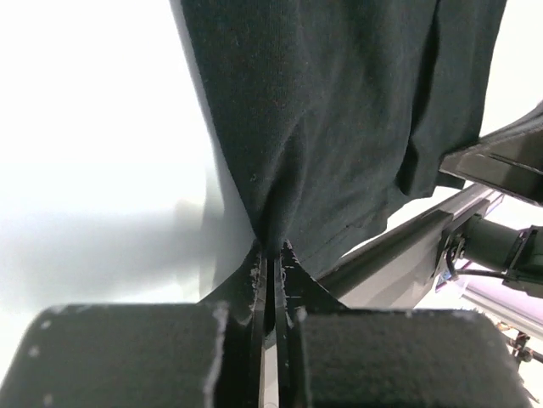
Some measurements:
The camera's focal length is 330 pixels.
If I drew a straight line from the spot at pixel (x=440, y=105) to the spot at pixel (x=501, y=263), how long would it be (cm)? 29.3cm
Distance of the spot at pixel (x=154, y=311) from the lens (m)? 0.034m
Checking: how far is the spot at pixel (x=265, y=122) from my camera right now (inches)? 4.7in
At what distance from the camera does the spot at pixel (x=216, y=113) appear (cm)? 11.1cm
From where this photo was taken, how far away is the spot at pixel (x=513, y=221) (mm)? 705mm
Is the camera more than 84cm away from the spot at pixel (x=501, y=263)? no
